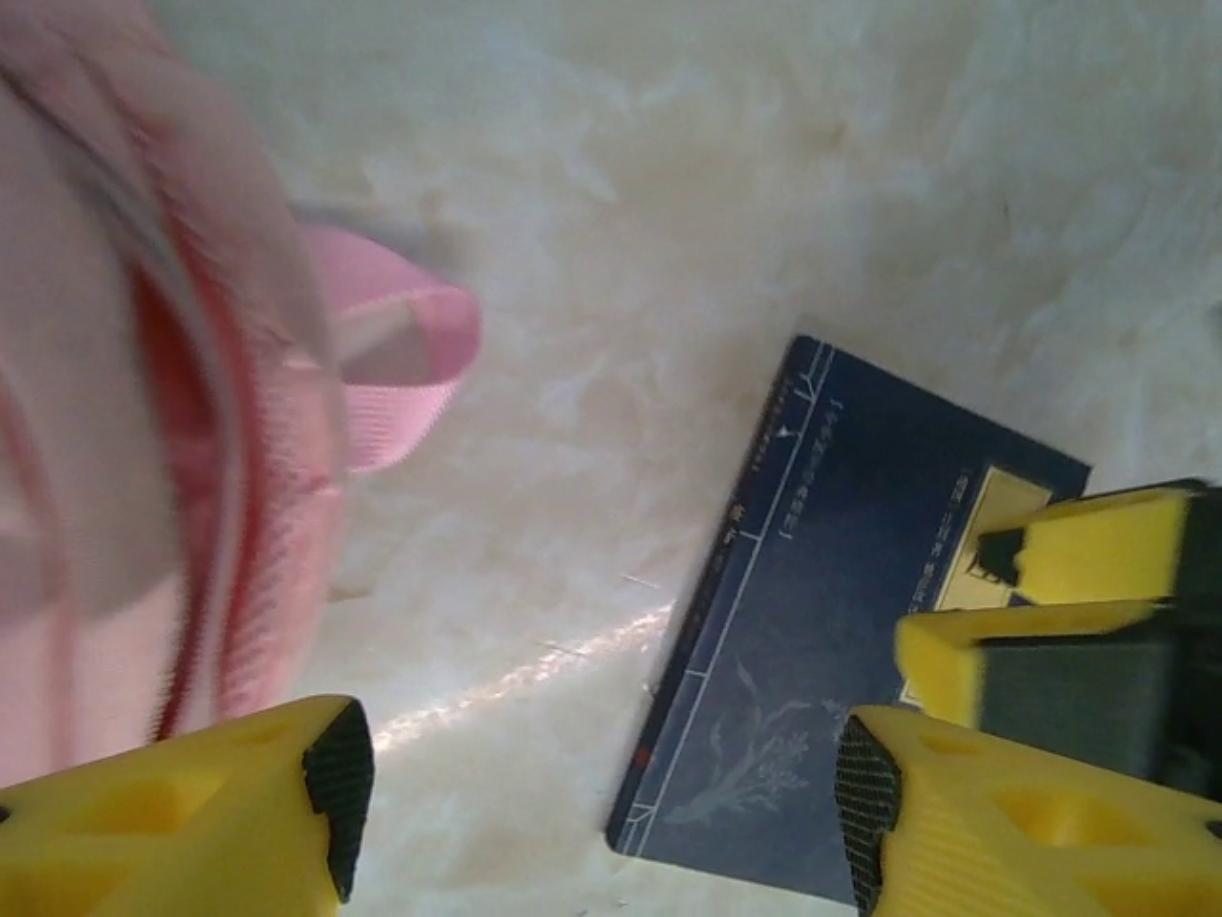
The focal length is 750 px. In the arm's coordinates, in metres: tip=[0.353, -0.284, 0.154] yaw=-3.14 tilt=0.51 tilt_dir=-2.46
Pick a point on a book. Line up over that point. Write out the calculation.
Book: at (821, 669)
Spot straight below the gripper: (418, 520)
Offset right in the picture ≈ 0.136 m
Offset up in the picture ≈ -0.061 m
Picture right, in the arm's axes = (cos(yaw), sin(yaw)) = (cos(-3.14), sin(-3.14)) = (-1.000, -0.002)
Picture up, in the arm's axes = (-sin(yaw), cos(yaw)) = (0.002, -1.000)
Move = offset right × picture right + offset up × picture up = 0.136 × (-1.000, -0.002) + (-0.061) × (0.002, -1.000) = (-0.136, 0.061) m
Target = tip + move = (0.353, -0.284) + (-0.136, 0.061) = (0.217, -0.223) m
Length of the move = √((-0.136)² + 0.061²) = 0.149 m
Lined up already (within 0.02 m)? 0.149 ≥ 0.02, so no
